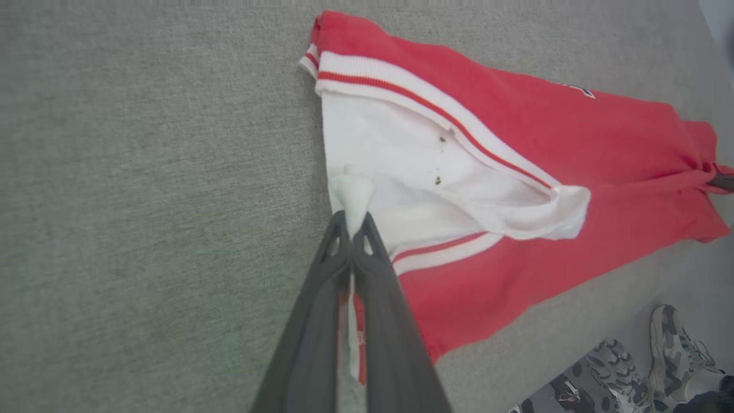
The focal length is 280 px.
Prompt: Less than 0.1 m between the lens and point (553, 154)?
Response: no

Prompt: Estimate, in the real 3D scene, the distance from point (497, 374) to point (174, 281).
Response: Estimated: 0.193 m.

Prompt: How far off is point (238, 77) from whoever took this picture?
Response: Point (238, 77) sits about 0.136 m away.

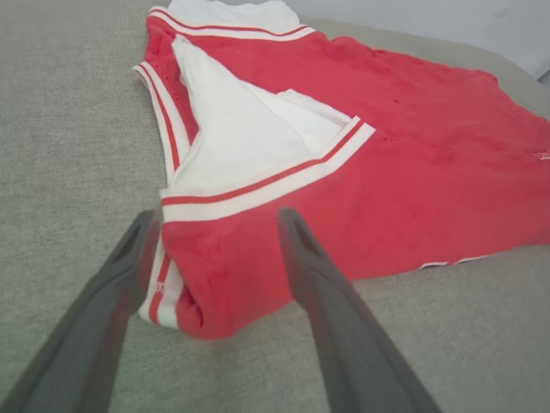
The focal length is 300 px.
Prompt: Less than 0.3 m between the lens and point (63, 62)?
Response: yes

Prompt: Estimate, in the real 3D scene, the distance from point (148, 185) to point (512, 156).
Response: Estimated: 0.322 m.

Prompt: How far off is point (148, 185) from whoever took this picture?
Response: Point (148, 185) sits about 0.155 m away.

